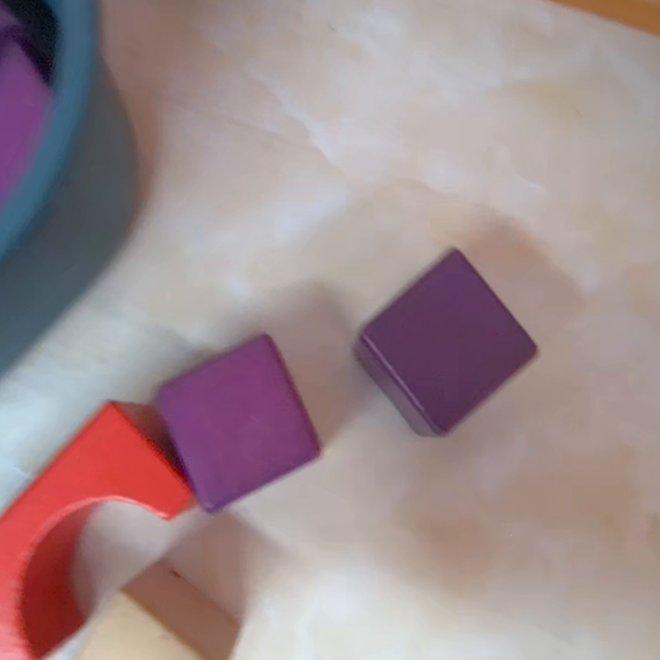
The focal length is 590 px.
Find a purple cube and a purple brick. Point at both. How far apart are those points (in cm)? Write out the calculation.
Purple cube: pixel (444, 343), depth ≈ 13.1 cm
Purple brick: pixel (232, 409), depth ≈ 13.1 cm
Difference across the image ≈ 4.9 cm
Depth difference = 13.1 − 13.1 = 0.0 cm
Total distance = √(difference across the image² + depth difference²) = √(4.9² + 0.0²) = 4.9 cm
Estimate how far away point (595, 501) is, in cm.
15.5
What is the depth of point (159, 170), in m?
0.167
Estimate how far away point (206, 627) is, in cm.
14.0
